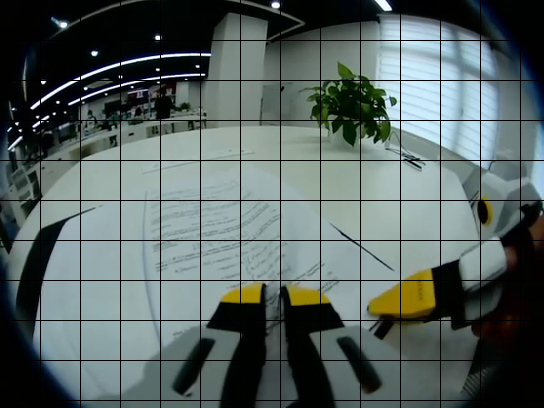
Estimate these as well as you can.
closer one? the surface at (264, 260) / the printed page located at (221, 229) the surface at (264, 260)
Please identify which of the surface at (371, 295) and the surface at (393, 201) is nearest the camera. the surface at (371, 295)
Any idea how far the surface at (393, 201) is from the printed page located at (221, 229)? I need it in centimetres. 29.9 cm
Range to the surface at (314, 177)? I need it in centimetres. 33.7 cm
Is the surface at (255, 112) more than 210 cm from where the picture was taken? yes
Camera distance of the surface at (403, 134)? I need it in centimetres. 163.7 cm
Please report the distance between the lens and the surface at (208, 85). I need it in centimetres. 237.0 cm
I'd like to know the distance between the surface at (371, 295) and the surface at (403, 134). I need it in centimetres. 232.1 cm
